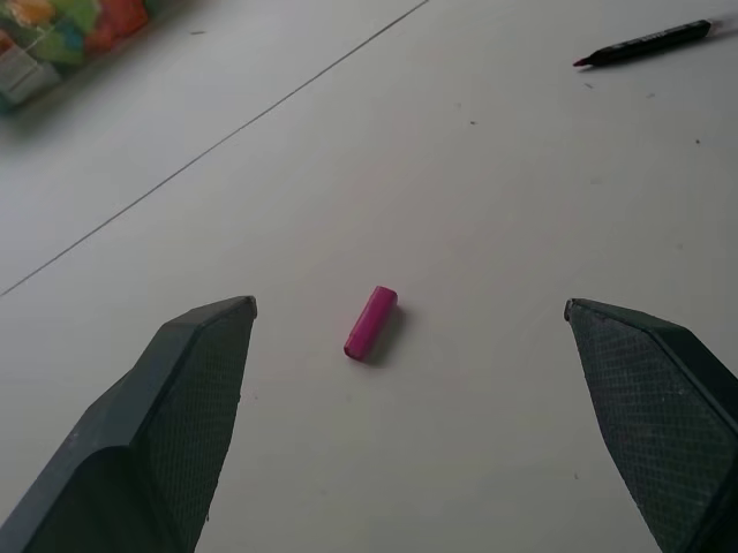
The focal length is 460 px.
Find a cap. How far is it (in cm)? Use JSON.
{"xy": [370, 322], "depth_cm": 19.2}
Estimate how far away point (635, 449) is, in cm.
7.7
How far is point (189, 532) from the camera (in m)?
0.068
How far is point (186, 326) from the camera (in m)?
0.074
